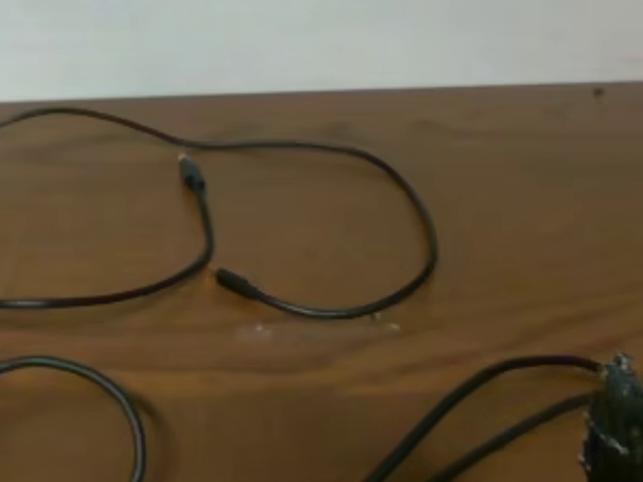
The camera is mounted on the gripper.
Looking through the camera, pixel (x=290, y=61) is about 60.0 cm away.
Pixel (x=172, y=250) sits 41.4 cm from the camera.
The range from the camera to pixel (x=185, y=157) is 50.7 cm.
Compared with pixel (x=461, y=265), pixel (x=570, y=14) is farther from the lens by 19.9 cm.
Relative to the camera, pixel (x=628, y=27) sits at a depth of 63.1 cm.
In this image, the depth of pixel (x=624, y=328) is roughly 38.1 cm.
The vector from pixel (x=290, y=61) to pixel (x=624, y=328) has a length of 34.4 cm.
